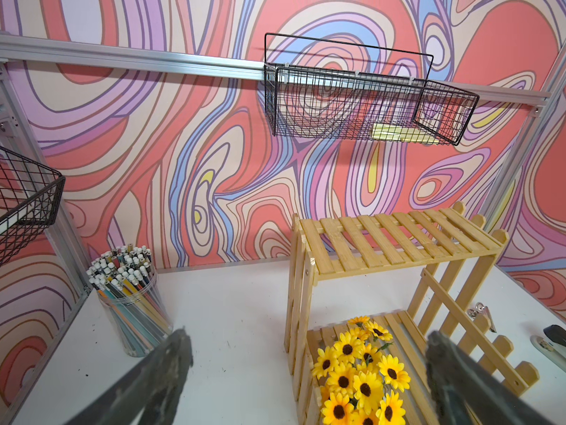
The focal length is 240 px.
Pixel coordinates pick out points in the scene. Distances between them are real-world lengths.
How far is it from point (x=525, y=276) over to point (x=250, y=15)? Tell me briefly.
Close to 39.0 in.
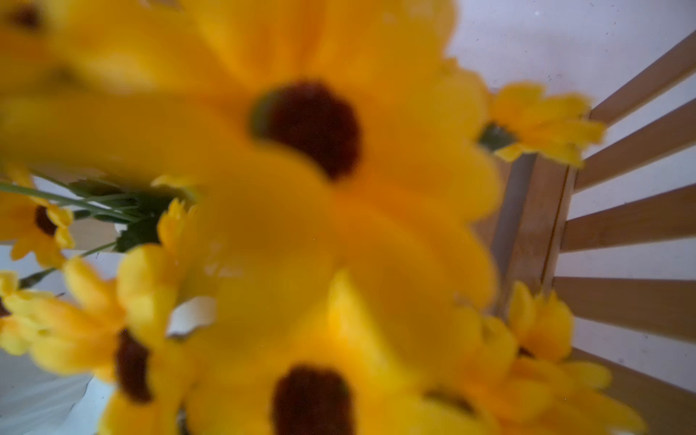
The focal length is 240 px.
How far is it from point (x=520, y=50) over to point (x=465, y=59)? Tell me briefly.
Close to 1.8 in.
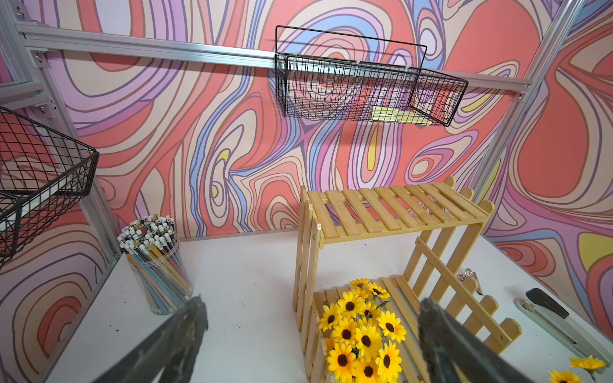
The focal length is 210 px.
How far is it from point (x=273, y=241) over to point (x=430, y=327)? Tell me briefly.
Close to 23.2 in.
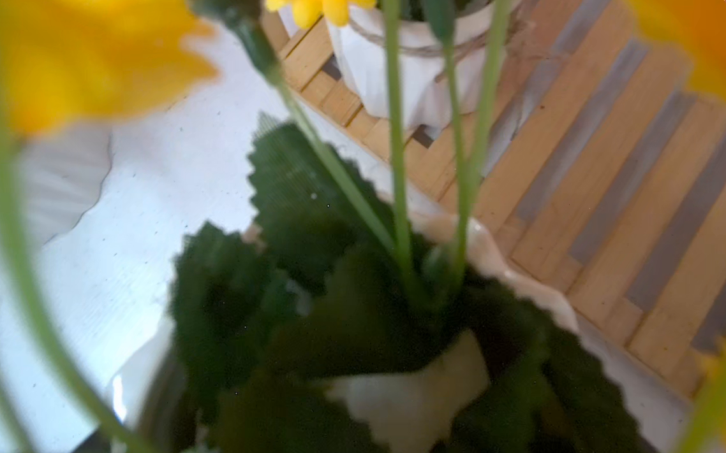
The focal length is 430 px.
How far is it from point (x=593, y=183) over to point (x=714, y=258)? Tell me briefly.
Close to 2.4 in.
